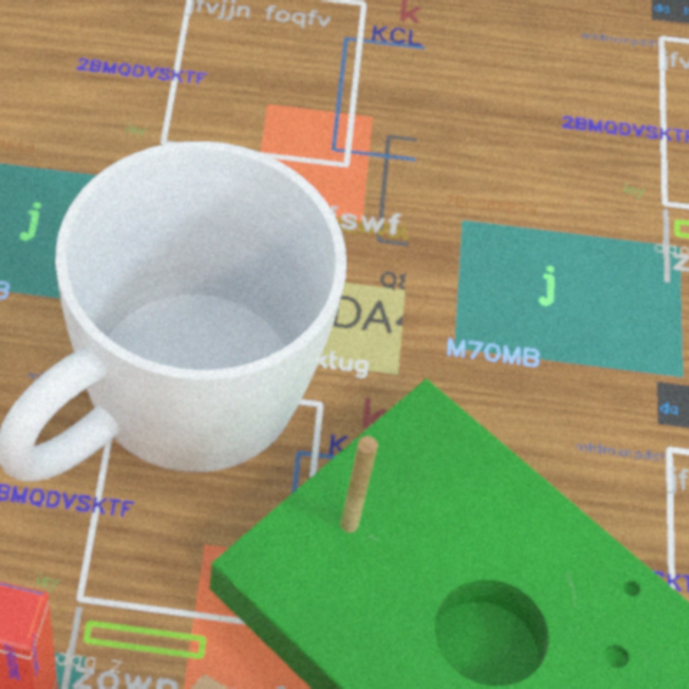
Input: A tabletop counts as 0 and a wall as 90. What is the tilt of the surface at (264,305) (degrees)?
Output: 80°
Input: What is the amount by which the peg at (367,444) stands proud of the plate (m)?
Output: 0.05 m
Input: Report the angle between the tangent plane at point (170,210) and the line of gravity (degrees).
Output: 6°
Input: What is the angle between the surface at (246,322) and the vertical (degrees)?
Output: 90°
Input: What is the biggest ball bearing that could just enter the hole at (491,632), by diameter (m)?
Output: 0.03 m
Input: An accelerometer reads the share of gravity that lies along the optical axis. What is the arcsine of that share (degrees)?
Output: 57°
